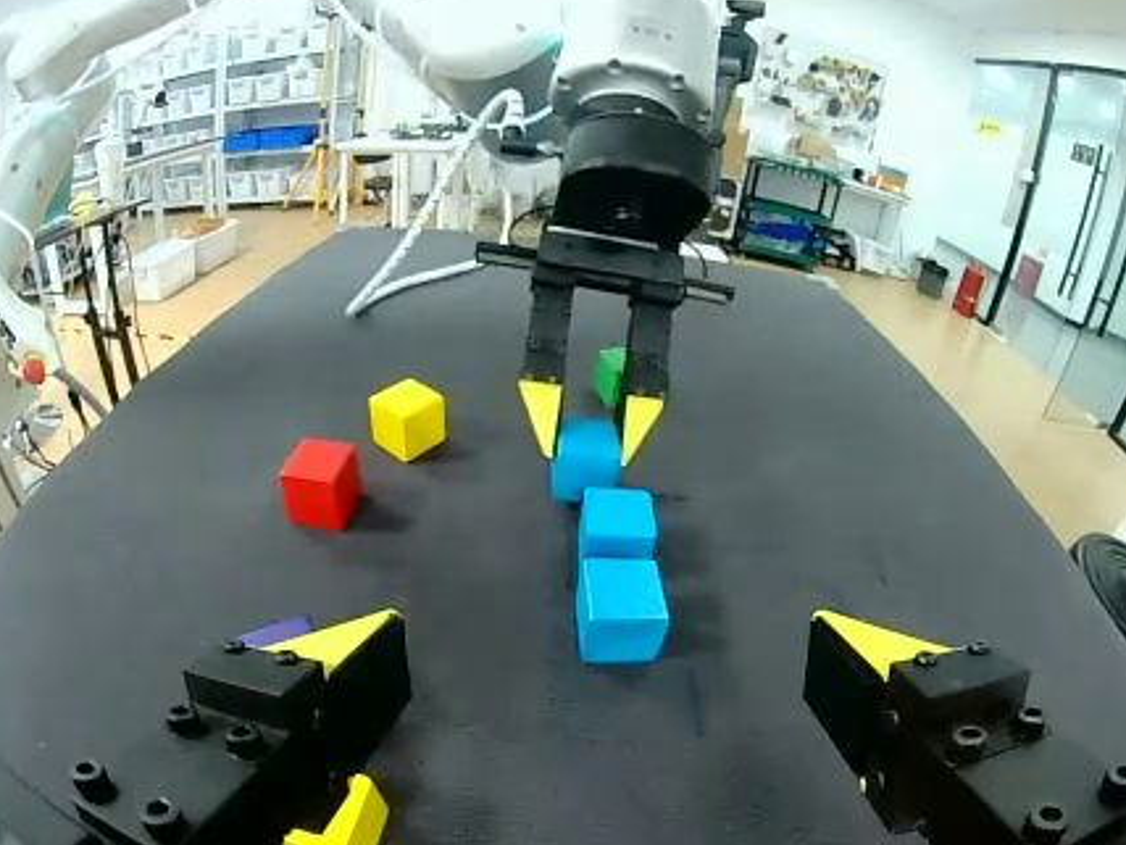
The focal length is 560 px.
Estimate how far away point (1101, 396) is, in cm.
255.8
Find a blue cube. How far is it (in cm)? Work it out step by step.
Position in the image: (619, 596)
Edges: (577, 610), (666, 610)
Apparent size = 666 - 577 = 89 px
Actual size ≈ 3.2 cm
Depth = focal length × actual size / apparent size = 560 × 3.2 / 89 = 20.1 cm
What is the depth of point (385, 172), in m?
3.400
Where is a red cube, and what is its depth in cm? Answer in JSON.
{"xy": [322, 472], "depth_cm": 22.3}
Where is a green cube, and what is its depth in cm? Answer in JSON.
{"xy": [601, 377], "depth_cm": 37.0}
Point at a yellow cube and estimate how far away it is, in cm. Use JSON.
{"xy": [409, 411], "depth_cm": 27.4}
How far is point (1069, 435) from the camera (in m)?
2.309
